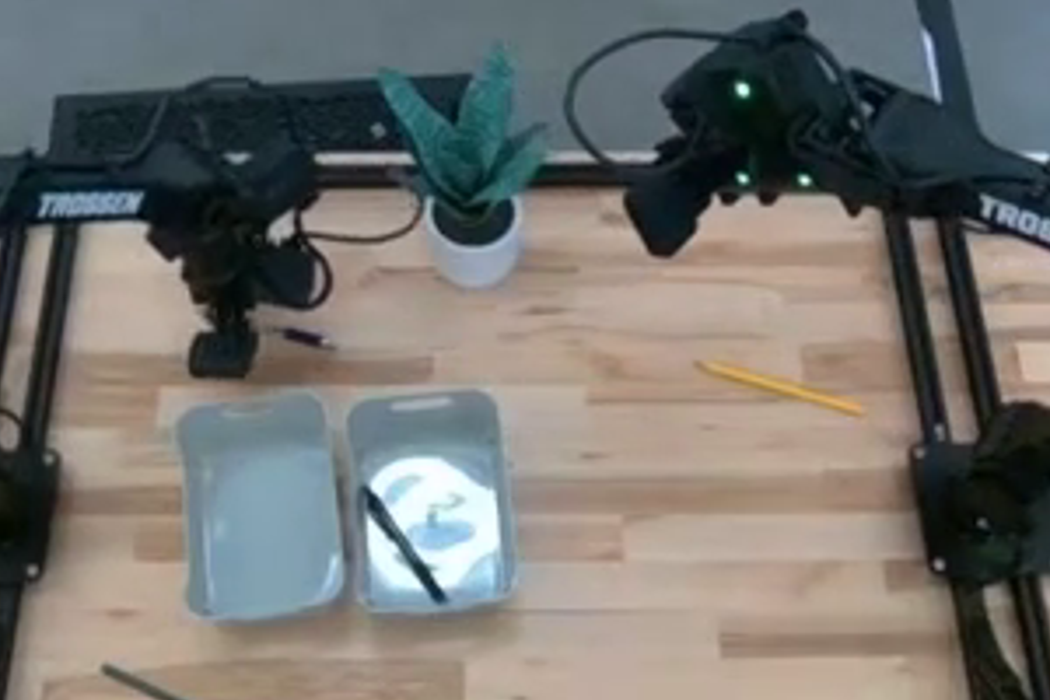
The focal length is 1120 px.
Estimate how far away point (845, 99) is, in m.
0.757
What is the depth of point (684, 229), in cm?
86.2
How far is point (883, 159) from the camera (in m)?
0.723
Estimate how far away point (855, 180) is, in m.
0.736
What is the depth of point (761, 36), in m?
0.764
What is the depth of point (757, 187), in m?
0.837
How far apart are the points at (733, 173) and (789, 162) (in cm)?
5.7
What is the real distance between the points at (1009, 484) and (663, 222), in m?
0.363
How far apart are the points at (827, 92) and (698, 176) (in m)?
0.139
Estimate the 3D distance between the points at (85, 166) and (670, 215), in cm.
43.6
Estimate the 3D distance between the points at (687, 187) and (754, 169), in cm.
6.0
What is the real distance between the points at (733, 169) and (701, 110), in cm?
5.2
